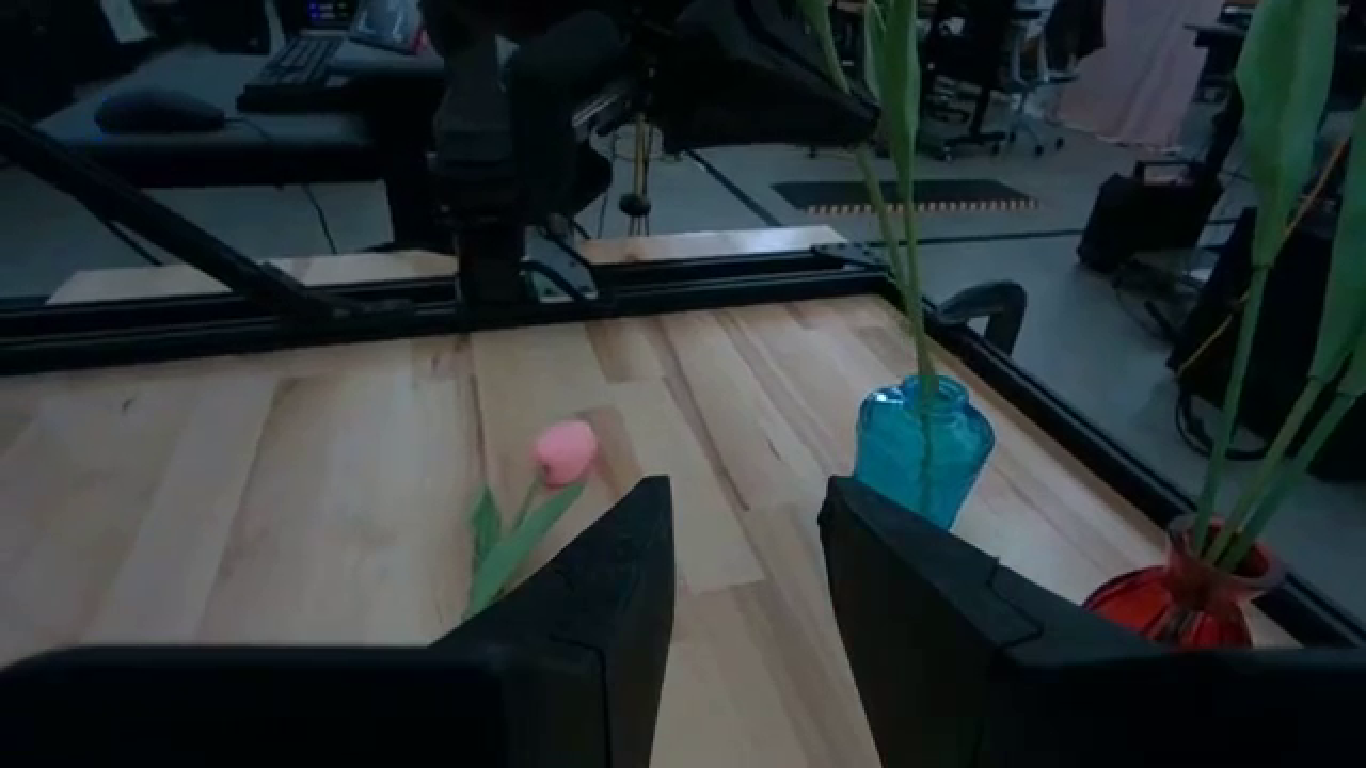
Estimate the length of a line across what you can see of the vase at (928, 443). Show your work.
Real size ~ 6.7 cm
Endpoints: (860, 406), (979, 470)
Size in pixels = sqrt((979 - 860)**2 + (470 - 406)**2) = 135 px
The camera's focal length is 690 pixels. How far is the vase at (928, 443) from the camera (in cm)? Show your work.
Distance = focal length * real size / size in pixels = 690 * 6.7 / 135 = 34.2 cm
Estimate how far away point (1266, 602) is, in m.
0.364
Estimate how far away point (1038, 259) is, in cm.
297.3
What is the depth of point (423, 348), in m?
0.536
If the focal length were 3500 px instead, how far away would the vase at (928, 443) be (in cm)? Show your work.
Distance = focal length * real size / size in pixels = 3500 * 6.7 / 135 = 173.7 cm
